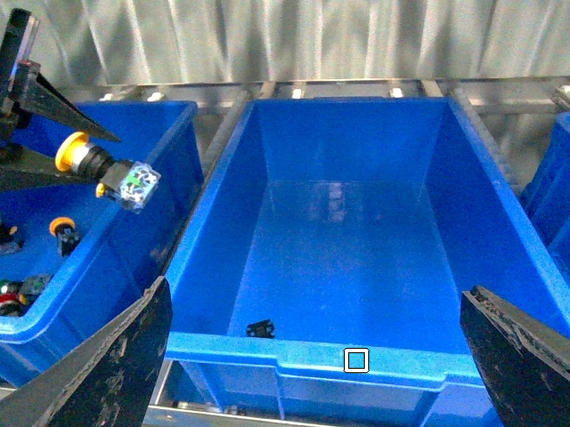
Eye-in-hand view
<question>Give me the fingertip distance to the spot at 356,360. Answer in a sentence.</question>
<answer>The straight-line distance between the gripper tips and the spot at 356,360 is 18.3 cm.</answer>
